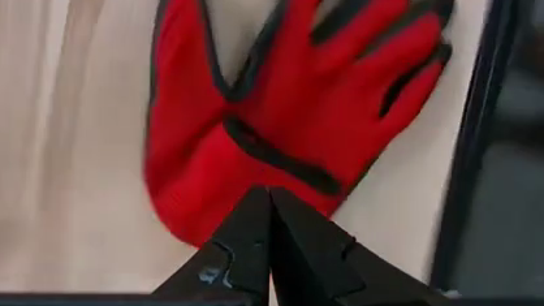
The range from the camera to the spot at <181, 251> is 10.3 inches.
The camera sees the spot at <1, 229> at a depth of 8.6 inches.
The direct distance between the spot at <109, 228> and the spot at <1, 229> works out to 2.3 inches.
The spot at <219, 29> is at a depth of 9.6 inches.
A string stretched from the spot at <225, 180> to the spot at <181, 251> would measure 2.5 inches.
The distance of the spot at <285, 35> from the spot at <270, 163> is about 2.9 inches.
